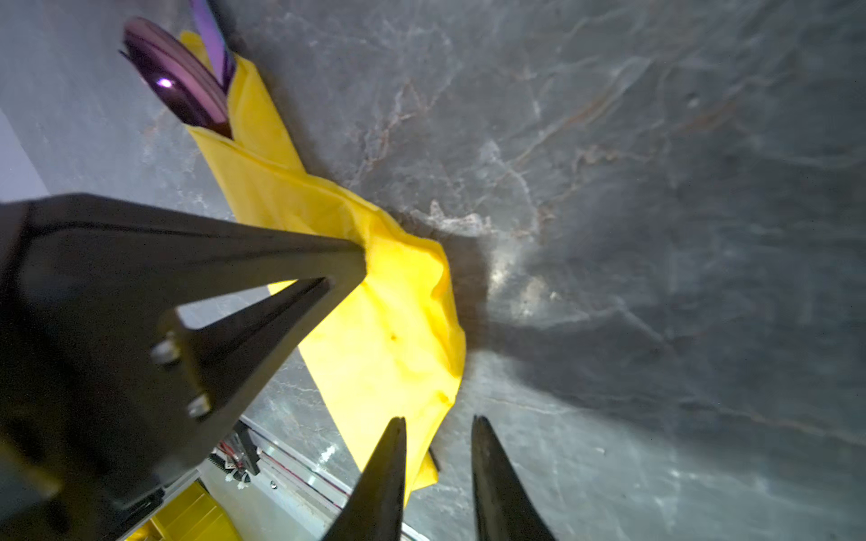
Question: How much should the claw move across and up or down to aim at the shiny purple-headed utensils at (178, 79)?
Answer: 94 millimetres to the left and 93 millimetres up

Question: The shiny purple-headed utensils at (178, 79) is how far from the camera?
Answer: 112 millimetres

